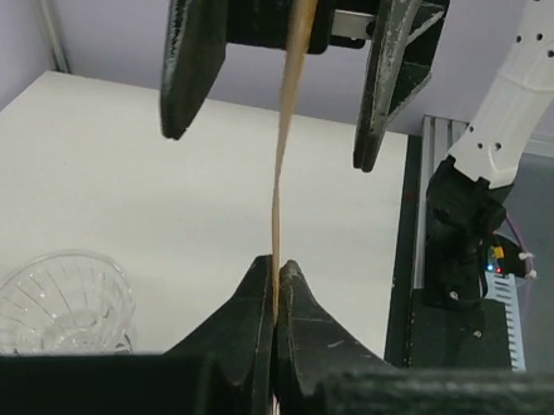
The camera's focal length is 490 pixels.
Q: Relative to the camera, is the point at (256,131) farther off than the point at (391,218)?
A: Yes.
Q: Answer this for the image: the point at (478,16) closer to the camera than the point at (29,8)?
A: Yes.
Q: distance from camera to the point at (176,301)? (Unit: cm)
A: 60.2 cm.
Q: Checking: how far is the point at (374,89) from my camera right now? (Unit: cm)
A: 12.7 cm.
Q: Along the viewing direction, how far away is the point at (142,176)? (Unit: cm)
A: 76.1 cm.
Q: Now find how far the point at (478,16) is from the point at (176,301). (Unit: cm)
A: 61.7 cm.
